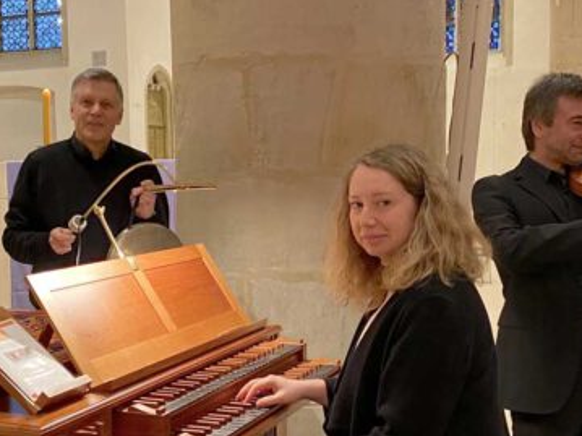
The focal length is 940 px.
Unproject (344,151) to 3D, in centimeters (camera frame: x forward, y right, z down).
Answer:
(327, 18, -23)

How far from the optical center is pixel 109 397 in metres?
2.02

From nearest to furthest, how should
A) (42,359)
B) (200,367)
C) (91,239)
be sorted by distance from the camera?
(42,359)
(200,367)
(91,239)

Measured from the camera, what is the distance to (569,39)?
431 inches

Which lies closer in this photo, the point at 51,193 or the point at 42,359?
the point at 42,359

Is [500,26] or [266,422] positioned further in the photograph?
[500,26]

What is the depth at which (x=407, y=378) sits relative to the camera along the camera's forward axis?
5.97 ft

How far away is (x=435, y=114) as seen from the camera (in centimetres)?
350

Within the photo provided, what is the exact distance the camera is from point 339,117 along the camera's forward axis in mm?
3258

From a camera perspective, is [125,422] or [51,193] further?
[51,193]

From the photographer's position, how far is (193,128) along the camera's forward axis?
3.42 m

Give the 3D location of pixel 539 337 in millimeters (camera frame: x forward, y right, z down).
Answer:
(2602, 679, 330)

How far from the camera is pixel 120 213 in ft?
10.4

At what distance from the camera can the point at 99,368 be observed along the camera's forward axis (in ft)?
6.86

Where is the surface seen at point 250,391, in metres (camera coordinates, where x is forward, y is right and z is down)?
(2.27, -0.10, 0.42)

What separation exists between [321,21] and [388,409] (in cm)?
174

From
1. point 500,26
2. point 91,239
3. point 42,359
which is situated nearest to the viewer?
point 42,359

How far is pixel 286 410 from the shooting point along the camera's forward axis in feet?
7.83

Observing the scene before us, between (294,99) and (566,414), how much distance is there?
4.47 feet

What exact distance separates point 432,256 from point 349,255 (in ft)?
0.81

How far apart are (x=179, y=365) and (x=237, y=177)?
1090 mm

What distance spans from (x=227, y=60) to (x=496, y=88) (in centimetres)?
1005

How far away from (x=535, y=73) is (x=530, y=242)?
10.6m
